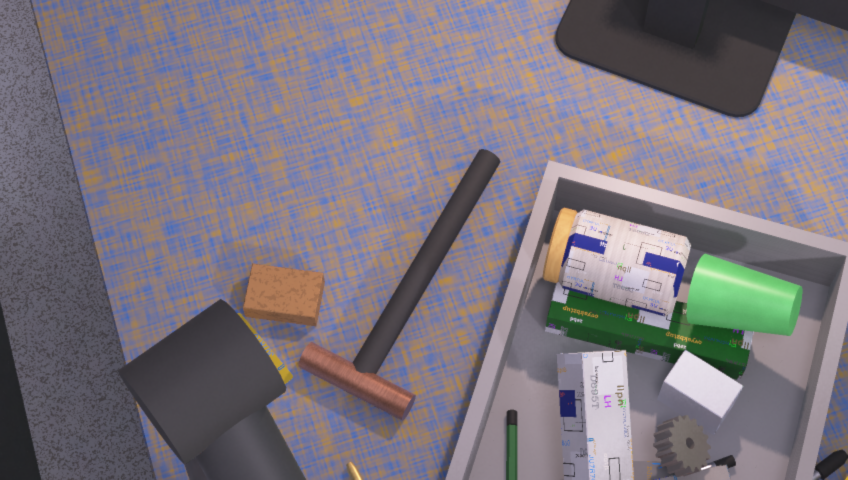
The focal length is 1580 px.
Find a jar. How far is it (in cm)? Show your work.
Position in the image: (616, 260)
Edges: (550, 242), (681, 278)
Apparent size = sqrt((681 - 550)^2 + (278 - 242)^2) = 136 px
Physical size ≈ 12.0 cm
Distance from the camera = focal length * physical size / apparent size = 1580 * 12.0 / 136 = 139.4 cm
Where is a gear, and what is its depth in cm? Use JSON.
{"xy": [682, 446], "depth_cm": 136.6}
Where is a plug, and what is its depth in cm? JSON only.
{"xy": [830, 464], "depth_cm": 142.4}
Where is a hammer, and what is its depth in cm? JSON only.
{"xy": [402, 304], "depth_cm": 148.4}
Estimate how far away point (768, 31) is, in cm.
162.1
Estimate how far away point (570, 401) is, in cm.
134.7
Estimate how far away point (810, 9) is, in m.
1.520
